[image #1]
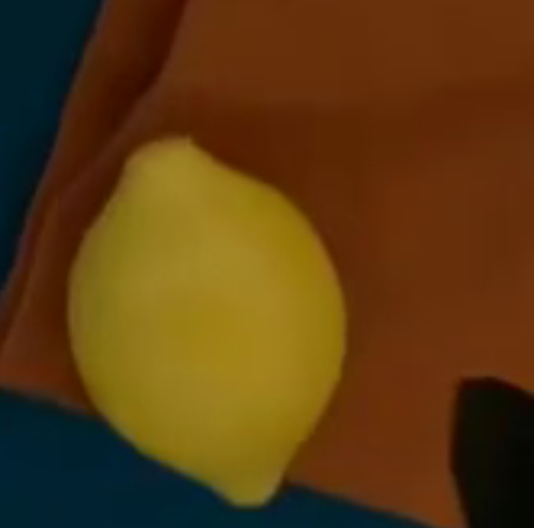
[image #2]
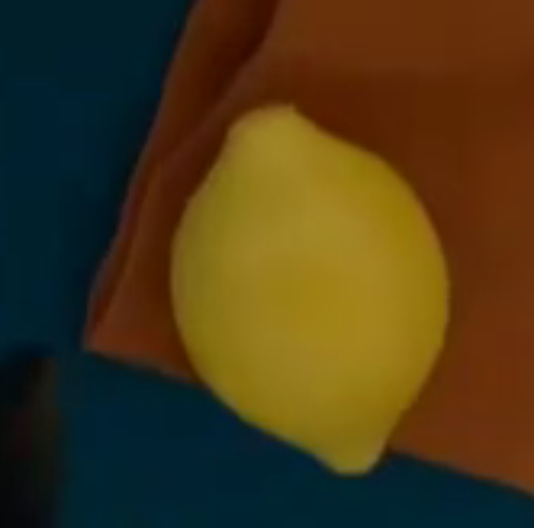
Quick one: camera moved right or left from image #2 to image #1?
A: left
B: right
B
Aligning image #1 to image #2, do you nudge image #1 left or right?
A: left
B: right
B
